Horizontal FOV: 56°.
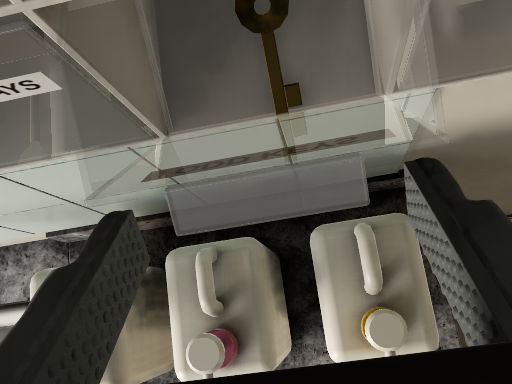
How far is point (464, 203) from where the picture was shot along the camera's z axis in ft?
0.373

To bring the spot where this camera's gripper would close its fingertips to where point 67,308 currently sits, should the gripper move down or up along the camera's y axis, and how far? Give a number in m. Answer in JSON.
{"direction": "down", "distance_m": 0.020}

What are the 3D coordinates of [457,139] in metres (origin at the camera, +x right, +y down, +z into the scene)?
(0.261, -0.068, 0.629)

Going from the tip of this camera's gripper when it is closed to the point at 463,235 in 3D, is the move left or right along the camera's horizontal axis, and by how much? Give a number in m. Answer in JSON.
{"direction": "right", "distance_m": 0.040}

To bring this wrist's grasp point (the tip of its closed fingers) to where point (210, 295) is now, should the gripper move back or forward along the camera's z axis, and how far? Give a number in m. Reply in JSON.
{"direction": "forward", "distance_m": 0.403}

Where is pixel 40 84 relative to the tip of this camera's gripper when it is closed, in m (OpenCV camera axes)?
(-0.081, -0.045, 0.020)

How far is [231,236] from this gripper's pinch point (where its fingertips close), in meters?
0.687

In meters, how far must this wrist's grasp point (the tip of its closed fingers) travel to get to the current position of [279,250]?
0.671

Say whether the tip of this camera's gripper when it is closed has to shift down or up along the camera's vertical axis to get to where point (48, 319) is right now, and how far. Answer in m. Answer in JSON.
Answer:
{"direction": "down", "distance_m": 0.022}

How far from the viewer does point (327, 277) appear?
0.581 meters

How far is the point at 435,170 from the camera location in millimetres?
132

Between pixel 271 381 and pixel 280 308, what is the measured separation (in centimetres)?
64.8

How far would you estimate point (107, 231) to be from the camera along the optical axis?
5.56 inches

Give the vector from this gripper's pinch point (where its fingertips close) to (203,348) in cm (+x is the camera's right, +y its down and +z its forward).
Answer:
(-5.9, 15.8, 36.0)

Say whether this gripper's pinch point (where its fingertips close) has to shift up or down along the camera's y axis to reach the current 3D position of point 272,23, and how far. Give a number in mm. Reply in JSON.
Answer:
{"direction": "up", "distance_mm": 81}

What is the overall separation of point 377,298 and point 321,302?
66mm

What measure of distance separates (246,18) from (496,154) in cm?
63.8

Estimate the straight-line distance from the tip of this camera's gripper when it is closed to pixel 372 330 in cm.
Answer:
37.9

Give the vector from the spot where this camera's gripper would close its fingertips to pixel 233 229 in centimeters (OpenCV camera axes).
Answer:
(-4.3, 5.8, 68.4)

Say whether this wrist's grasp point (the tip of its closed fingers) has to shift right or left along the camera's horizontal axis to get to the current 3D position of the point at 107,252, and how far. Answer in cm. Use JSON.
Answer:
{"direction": "left", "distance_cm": 4.4}
